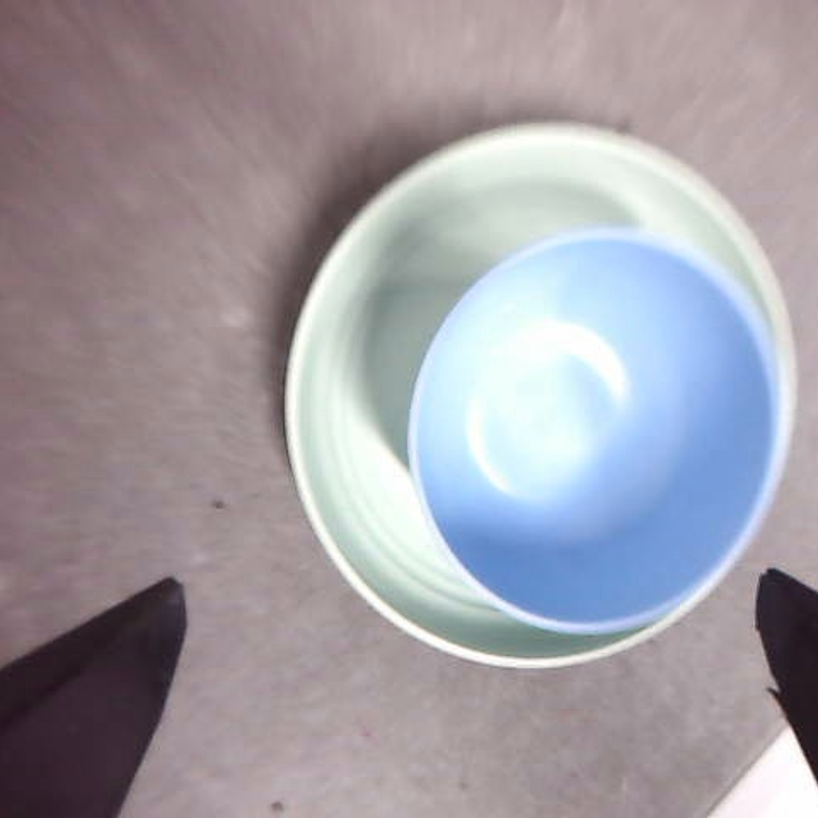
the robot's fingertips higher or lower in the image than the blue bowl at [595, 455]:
lower
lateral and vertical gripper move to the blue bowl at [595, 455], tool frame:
1.9 inches to the right, then 2.3 inches down
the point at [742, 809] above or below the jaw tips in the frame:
below
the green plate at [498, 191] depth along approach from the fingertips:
7.7 inches
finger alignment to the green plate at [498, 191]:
0.3 inches to the right, then 1.8 inches up
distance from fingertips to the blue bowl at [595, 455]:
8.0 inches
